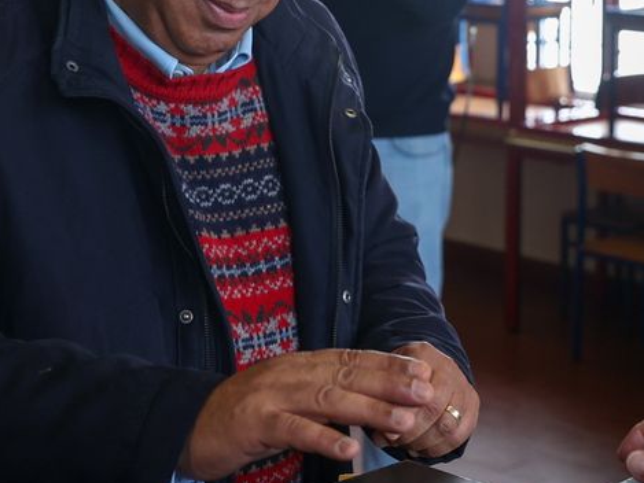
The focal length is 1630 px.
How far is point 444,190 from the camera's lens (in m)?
3.65

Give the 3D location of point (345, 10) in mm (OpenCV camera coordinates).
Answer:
(51, -502, 3548)

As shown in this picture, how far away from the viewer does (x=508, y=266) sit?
586cm

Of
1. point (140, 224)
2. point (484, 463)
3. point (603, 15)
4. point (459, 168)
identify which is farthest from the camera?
point (459, 168)

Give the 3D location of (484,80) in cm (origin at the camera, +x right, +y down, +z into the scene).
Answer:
(69, -68, 688)

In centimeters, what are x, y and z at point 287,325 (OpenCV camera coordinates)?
(-3, 8, 165)

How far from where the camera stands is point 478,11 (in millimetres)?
6198

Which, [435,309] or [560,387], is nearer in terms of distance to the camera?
[435,309]

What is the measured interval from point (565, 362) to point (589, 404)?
47 cm

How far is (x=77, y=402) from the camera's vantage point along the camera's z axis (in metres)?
1.33

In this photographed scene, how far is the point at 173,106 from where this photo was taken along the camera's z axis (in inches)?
65.1

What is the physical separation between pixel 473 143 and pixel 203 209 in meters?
4.72

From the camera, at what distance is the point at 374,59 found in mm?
3521

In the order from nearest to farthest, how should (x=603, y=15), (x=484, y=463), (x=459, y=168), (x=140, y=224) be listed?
1. (x=140, y=224)
2. (x=484, y=463)
3. (x=603, y=15)
4. (x=459, y=168)

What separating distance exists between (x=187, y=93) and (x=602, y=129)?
4.08 meters

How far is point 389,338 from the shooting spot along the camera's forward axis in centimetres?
165

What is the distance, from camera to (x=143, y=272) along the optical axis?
5.06 feet

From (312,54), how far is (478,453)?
2.94 meters

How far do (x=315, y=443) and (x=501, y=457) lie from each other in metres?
3.25

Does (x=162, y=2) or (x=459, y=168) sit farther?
(x=459, y=168)

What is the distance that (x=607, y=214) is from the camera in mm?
5960

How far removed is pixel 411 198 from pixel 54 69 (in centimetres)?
205
